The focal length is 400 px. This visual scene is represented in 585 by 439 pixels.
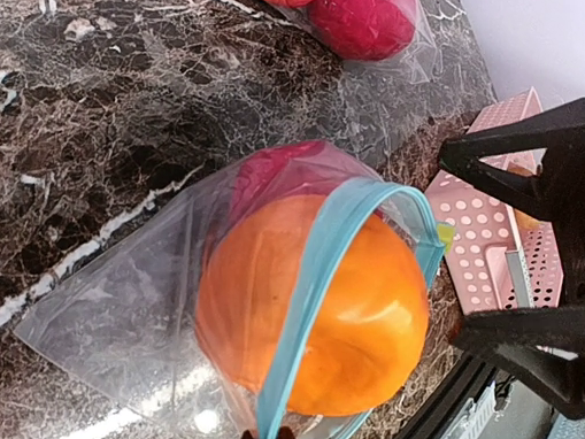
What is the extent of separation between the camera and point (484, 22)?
1.932 feet

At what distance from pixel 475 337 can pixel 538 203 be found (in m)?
0.099

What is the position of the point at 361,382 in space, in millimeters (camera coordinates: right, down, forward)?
(22, 50, 114)

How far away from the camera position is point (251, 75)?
0.232 meters

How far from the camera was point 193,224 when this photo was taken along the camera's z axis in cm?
19.3

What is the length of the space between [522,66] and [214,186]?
0.628 meters

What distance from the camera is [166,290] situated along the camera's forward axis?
0.179 meters

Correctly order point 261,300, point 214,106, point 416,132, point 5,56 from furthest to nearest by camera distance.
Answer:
point 416,132
point 214,106
point 5,56
point 261,300

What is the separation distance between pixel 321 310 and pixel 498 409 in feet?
1.607

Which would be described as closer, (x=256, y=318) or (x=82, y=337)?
(x=256, y=318)

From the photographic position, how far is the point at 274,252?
0.097m

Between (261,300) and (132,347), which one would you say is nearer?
(261,300)

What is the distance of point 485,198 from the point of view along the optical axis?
292 mm

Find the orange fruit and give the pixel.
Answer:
(332, 303)

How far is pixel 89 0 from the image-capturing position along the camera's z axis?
0.547 feet

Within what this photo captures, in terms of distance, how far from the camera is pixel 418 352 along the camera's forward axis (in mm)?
111

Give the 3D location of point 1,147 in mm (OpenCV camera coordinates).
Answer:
(-124, -32, 135)

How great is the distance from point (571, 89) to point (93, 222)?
70.6cm
